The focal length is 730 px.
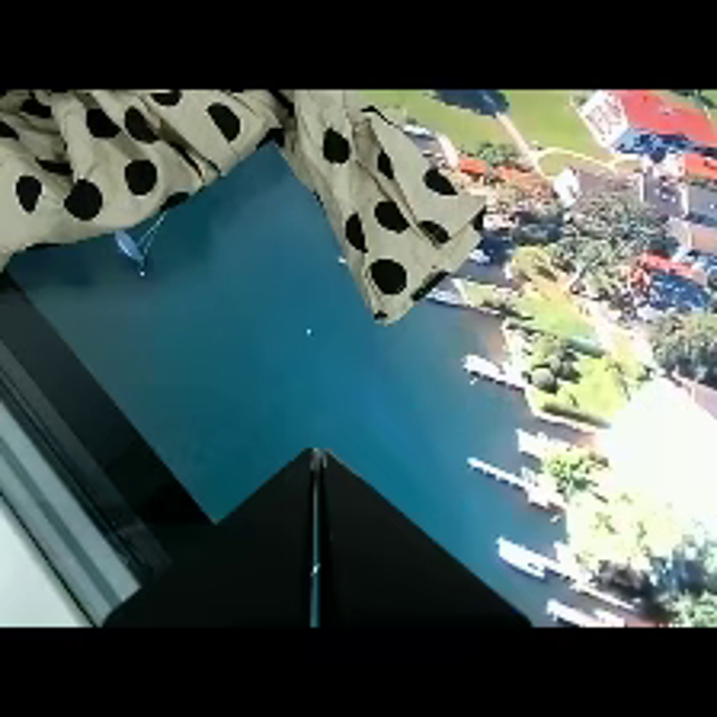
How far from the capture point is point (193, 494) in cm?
46.6

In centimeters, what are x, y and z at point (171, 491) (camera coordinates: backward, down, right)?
(-47.0, 6.0, -8.9)

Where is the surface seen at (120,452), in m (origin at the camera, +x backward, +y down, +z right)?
(-0.491, 0.037, -0.128)

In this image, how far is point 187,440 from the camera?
0.474m

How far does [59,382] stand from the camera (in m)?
0.516

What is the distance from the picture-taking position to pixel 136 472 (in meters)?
0.484

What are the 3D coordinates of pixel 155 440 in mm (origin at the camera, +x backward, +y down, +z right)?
(-481, 28, -102)

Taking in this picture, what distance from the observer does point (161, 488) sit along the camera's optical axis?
473mm

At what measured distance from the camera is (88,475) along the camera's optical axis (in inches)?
19.41

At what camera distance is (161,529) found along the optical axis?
1.549ft

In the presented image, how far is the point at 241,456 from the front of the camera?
462 mm

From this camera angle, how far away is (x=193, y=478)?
18.37 inches
